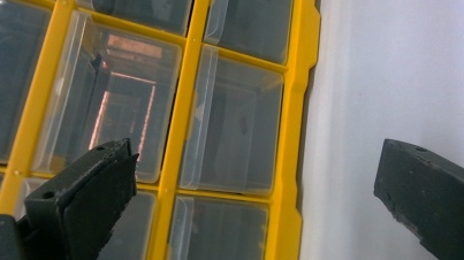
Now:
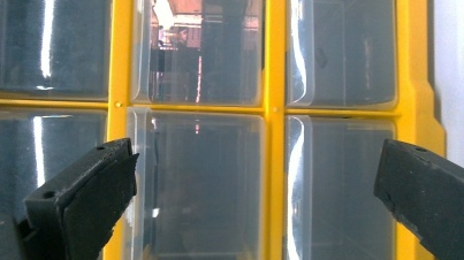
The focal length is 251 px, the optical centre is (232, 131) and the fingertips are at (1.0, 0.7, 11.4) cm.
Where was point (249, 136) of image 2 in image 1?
[140, 211]
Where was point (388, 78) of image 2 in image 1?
[267, 171]
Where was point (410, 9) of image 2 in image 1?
[288, 121]
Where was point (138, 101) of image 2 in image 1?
[38, 171]
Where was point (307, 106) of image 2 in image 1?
[195, 189]
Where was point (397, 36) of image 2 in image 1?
[278, 139]
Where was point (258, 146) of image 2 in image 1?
[147, 221]
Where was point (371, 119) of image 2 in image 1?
[250, 202]
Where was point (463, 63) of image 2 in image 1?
[315, 172]
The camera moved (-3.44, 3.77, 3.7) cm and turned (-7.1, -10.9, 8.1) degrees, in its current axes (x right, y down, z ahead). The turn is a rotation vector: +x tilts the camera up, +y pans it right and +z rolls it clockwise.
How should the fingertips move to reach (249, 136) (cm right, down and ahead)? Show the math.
Same point in image 1: (140, 211)
Lens distortion: small
Corrected for the turn = (140, 211) rotated by (7.1, 10.9, -8.1) degrees = (202, 183)
Parallax in x = 202 - 249 = -47 px
Pixels from centre = 202 - 232 = -30 px
Depth = (focal length * move right - pixels from centre * move ahead) / parallax = (251 * (-3.44) - (-30) * 3.7) / (-47) = (-863.44 - (-111)) / (-47) = -752.44 / (-47) = 16.0 cm
Right of the camera = (x - centre x) * depth / focal length = (249 - 232) * 16.0 / 251 = 1.1 cm
Down from the camera = (y - centre y) * depth / focal length = (136 - 131) * 16.0 / 251 = 0.3 cm
Offset = (right, down, depth) - fingertips = (1.1, 0.3, 16.0) - (1.0, 0.7, 11.4) = (0.1, -0.4, 4.6) cm
If I closed now, would that point be between the fingertips? no
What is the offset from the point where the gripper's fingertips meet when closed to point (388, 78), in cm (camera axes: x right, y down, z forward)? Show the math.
Same point in image 1: (267, 171)
Lens distortion: small
Corrected for the turn = (267, 171) rotated by (7.1, 10.9, -8.1) degrees = (320, 132)
Parallax in x = 320 - 388 = -68 px
Pixels from centre = 320 - 232 = 88 px
Depth = (focal length * move right - pixels from centre * move ahead) / parallax = (251 * (-3.44) - 88 * 3.7) / (-68) = (-863.44 - 325.6) / (-68) = -1189.04 / (-68) = 17.5 cm
Right of the camera = (x - centre x) * depth / focal length = (388 - 232) * 17.5 / 251 = 10.9 cm
Down from the camera = (y - centre y) * depth / focal length = (78 - 131) * 17.5 / 251 = -3.7 cm
Offset = (right, down, depth) - fingertips = (10.9, -3.7, 17.5) - (1.0, 0.7, 11.4) = (9.9, -4.4, 6.1) cm
If I closed now, would that point be between the fingertips? no
